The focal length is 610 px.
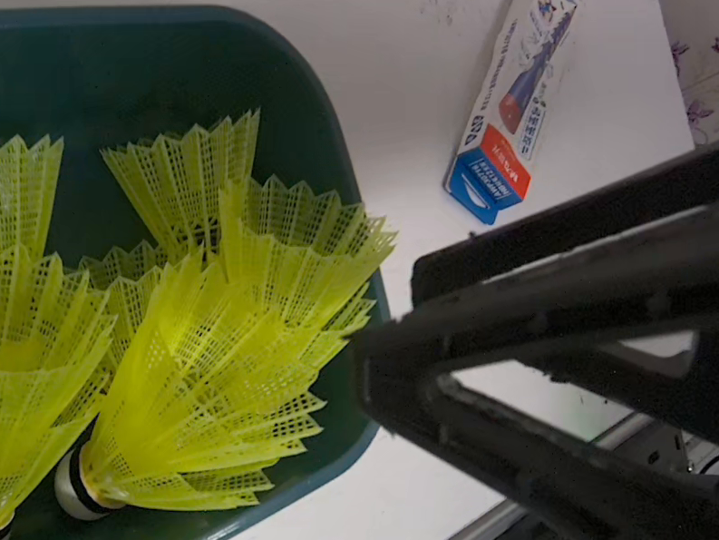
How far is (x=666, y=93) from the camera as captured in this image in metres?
0.620

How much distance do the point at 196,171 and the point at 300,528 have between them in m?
0.164

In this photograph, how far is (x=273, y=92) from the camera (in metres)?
0.248

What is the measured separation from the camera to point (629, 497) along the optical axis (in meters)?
0.115

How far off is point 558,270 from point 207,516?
128mm

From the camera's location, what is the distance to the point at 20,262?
6.82 inches

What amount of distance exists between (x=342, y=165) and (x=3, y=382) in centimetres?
15.8

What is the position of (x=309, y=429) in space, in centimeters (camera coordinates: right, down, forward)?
(-1.9, 5.5, 22.4)

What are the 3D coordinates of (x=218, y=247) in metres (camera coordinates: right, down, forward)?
(-0.054, -0.008, 0.230)

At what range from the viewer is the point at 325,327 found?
0.234 metres

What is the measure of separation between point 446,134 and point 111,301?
0.909 ft

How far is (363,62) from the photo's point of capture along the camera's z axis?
0.375 meters

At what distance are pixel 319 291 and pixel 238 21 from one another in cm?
9.5

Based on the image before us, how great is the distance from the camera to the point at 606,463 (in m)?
0.118

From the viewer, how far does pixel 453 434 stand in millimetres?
124

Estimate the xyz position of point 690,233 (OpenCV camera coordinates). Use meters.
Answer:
(0.042, -0.003, 0.104)

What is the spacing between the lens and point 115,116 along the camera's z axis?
243 millimetres
